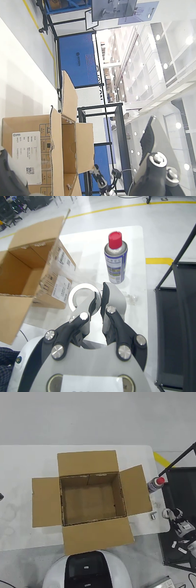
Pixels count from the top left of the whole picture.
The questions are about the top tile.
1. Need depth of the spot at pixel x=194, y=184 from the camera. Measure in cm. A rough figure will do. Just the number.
447
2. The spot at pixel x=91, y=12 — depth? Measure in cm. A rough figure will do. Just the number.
280
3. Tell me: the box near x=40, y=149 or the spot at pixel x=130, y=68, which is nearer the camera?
box near x=40, y=149
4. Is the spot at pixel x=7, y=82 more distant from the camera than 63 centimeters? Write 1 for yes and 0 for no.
0
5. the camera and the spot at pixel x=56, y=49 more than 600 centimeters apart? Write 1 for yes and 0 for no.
0
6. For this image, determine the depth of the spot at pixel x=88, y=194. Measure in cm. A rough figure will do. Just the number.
109
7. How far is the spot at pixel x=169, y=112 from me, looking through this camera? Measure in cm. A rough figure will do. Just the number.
543
